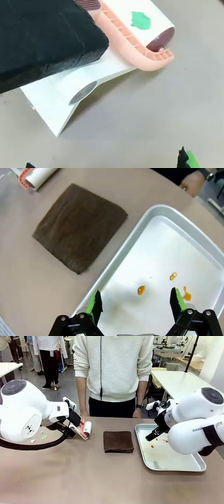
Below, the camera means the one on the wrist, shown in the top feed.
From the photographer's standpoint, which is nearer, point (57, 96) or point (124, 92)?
point (57, 96)

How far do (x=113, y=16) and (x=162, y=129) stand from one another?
0.383 ft

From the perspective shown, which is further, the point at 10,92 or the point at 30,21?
the point at 10,92

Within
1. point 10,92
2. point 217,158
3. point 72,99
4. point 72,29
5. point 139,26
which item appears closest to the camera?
point 72,29

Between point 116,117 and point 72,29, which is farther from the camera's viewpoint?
point 116,117

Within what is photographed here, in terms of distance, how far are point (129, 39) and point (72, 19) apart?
50 millimetres

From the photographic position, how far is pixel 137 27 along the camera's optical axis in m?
0.184

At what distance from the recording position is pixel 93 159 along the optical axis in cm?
23.4

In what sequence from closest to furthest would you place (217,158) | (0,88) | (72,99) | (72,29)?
(0,88) → (72,29) → (72,99) → (217,158)

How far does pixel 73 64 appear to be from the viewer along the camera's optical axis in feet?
0.462

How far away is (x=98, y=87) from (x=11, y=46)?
144 millimetres

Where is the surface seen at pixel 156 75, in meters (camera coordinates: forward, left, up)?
(0.242, -0.044, 0.008)

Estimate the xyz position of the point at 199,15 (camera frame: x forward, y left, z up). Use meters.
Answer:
(0.249, -0.094, 0.073)

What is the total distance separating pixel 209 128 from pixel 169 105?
0.046m

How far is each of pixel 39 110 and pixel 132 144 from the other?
9.8 centimetres

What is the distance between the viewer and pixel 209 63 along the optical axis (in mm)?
240

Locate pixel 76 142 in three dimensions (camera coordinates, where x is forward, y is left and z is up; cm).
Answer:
(23.8, 3.4, -5.7)

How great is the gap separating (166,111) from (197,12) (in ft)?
0.365

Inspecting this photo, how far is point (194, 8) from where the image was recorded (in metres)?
0.251

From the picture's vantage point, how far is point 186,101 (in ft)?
0.774

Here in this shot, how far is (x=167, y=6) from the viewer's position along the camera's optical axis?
254 millimetres

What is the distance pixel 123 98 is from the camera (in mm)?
241

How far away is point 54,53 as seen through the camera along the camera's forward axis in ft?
0.391
